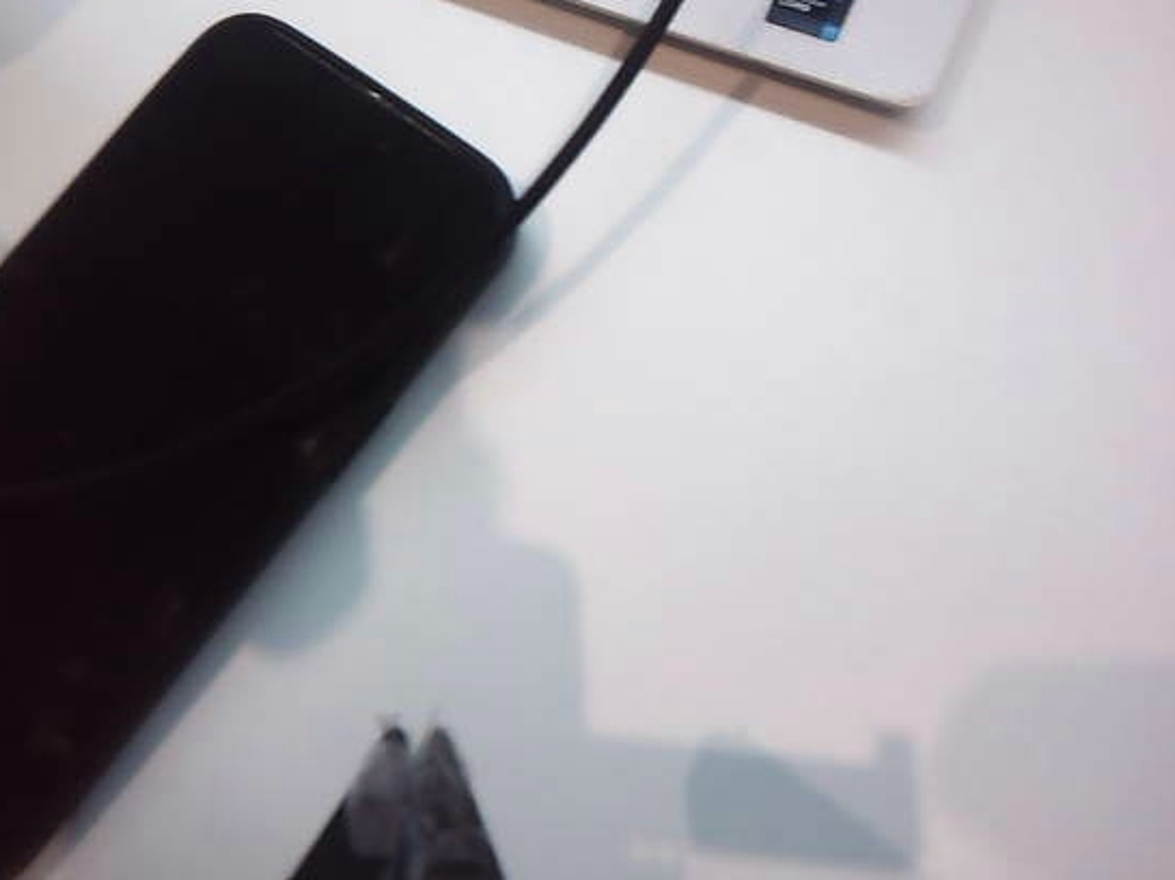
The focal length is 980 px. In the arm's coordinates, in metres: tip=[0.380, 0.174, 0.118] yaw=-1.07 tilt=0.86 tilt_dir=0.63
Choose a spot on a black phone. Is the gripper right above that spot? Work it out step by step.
Black phone: at (270, 210)
Spot straight below the gripper: (521, 709)
Error right in the image: about -0.049 m
Error up in the image: about 0.090 m
Image right, in the arm's axes = (cos(yaw), sin(yaw)) = (cos(-1.07), sin(-1.07)) = (0.480, -0.877)
Image up, in the arm's axes = (-sin(yaw), cos(yaw)) = (0.877, 0.480)
Move = error right * image right + error up * image up = -0.049 * (0.480, -0.877) + 0.090 * (0.877, 0.480) = (0.055, 0.086) m
Target = tip + move = (0.380, 0.174) + (0.055, 0.086) = (0.435, 0.260) m
Distance to move = sqrt(0.055^2 + 0.086^2) = 0.102 m
Lined up (within 0.02 m)? 0.102 >= 0.02, so no
